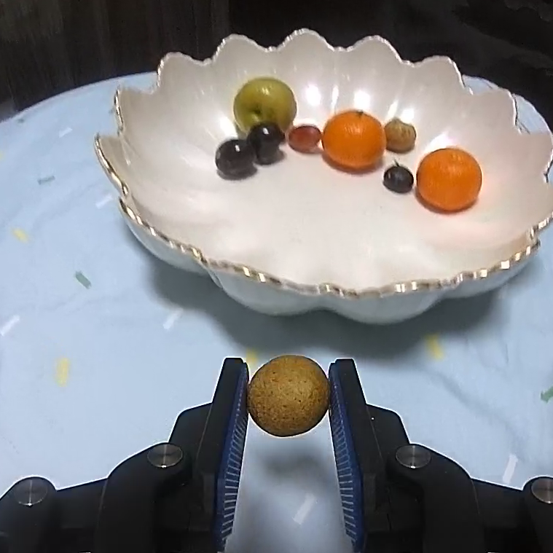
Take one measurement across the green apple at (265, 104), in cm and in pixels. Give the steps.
Actual size ≈ 4.6 cm
Edges: (233, 107), (296, 102)
Size in the image = √((296 − 233)² + (107 − 102)²) = 63 px
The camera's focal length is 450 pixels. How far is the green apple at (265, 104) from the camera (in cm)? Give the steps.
Distance = focal length × actual size ÷ size in the image = 450 × 4.6 ÷ 63 = 32.9 cm
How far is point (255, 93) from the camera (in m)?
0.307
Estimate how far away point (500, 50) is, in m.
0.469
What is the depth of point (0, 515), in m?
0.054
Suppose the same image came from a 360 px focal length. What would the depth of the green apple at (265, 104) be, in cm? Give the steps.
Distance = focal length × actual size ÷ size in the image = 360 × 4.6 ÷ 63 = 26.3 cm
